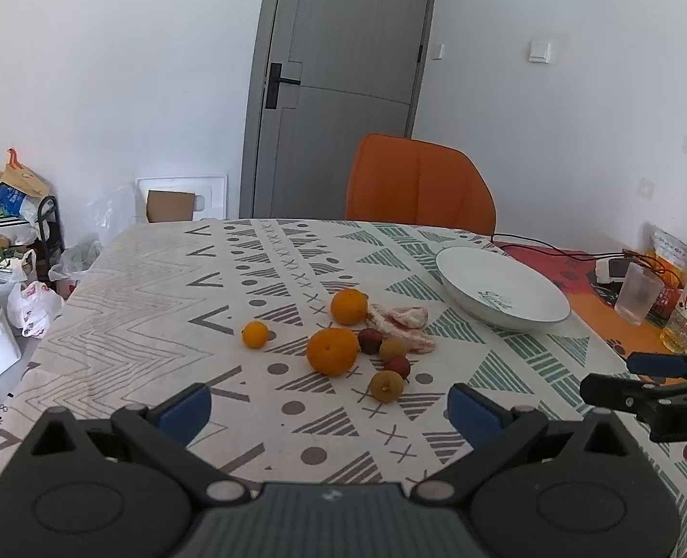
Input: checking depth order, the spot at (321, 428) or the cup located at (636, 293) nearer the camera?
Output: Going with the spot at (321, 428).
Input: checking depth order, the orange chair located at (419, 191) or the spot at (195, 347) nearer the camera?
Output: Going with the spot at (195, 347).
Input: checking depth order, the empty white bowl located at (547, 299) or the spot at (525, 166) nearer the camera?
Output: Going with the empty white bowl located at (547, 299).
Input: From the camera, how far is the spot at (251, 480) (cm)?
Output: The spot at (251, 480) sits about 19.7 cm away.
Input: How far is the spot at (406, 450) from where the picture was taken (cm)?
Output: I'd say 23.9 cm.
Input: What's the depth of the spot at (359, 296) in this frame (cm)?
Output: Approximately 37.0 cm.
